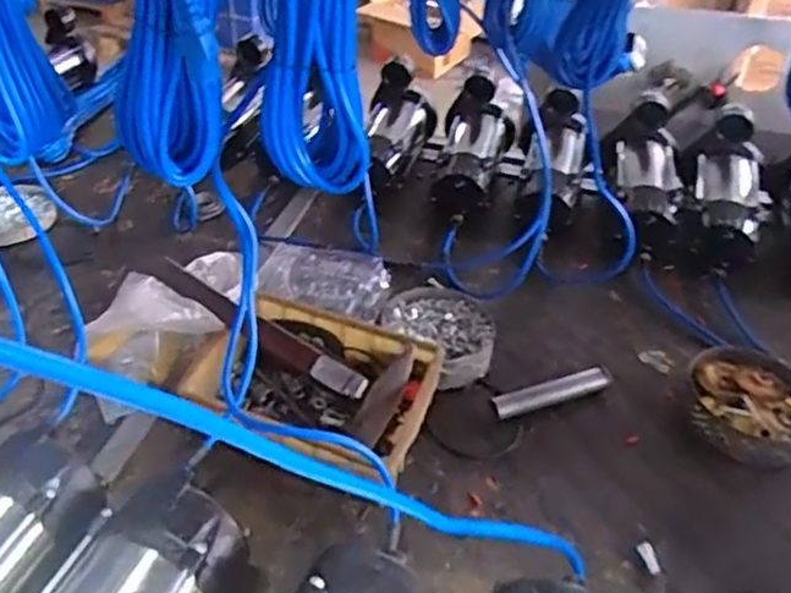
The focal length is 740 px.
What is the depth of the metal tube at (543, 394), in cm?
84.2
